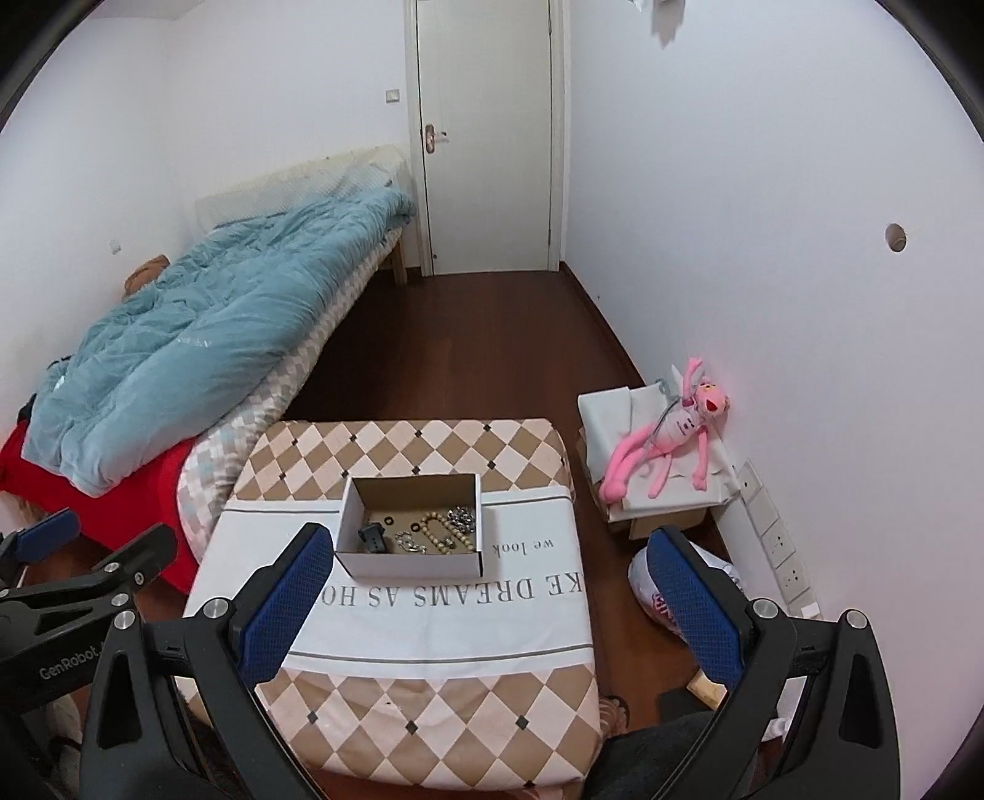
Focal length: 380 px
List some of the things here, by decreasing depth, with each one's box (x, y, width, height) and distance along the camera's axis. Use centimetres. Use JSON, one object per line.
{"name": "pink plush toy", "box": [599, 358, 131, 146], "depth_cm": 92.5}
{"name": "white plastic bag", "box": [628, 545, 114, 91], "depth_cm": 75.7}
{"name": "white power strip", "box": [737, 460, 85, 158], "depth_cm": 55.0}
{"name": "white cardboard box", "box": [336, 474, 148, 105], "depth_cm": 52.6}
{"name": "bed", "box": [0, 147, 412, 446], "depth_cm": 52.0}
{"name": "black plastic part", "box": [358, 522, 29, 32], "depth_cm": 44.2}
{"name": "checkered tablecloth", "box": [202, 420, 399, 376], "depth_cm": 32.1}

